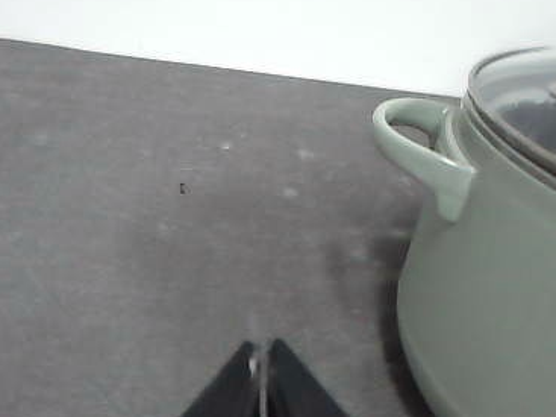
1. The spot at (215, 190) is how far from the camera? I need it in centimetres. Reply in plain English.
The spot at (215, 190) sits 48.6 cm from the camera.
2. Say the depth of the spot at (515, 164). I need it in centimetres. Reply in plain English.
The camera is separated from the spot at (515, 164) by 24.3 cm.
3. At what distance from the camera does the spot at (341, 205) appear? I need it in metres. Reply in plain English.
The distance between the lens and the spot at (341, 205) is 0.492 m.
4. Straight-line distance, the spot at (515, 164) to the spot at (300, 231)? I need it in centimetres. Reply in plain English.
The spot at (300, 231) lies at a distance from the spot at (515, 164) of about 22.3 cm.
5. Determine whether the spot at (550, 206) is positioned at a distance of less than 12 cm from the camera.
no
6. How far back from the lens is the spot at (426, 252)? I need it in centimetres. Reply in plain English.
Seen from the camera, the spot at (426, 252) lies at a depth of 30.3 cm.
